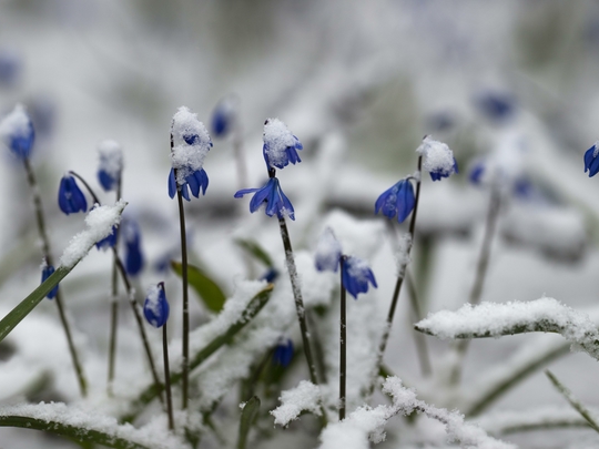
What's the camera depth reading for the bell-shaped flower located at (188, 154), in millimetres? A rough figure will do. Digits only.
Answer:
207
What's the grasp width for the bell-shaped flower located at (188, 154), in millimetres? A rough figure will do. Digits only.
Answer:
11
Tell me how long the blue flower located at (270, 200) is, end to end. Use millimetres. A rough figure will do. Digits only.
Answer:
17
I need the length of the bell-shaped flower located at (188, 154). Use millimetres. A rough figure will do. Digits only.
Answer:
26
